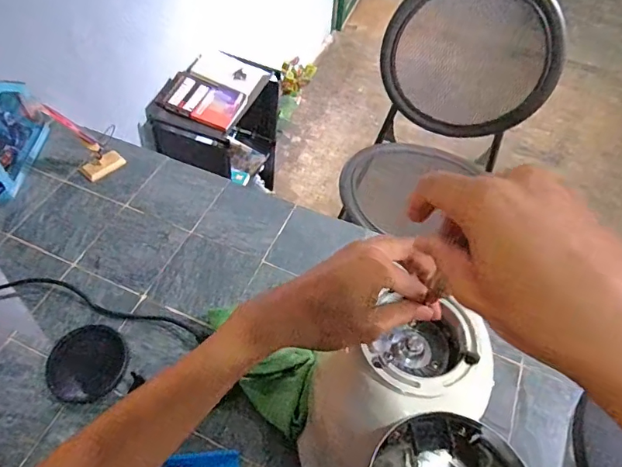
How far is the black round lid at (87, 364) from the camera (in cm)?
69.6
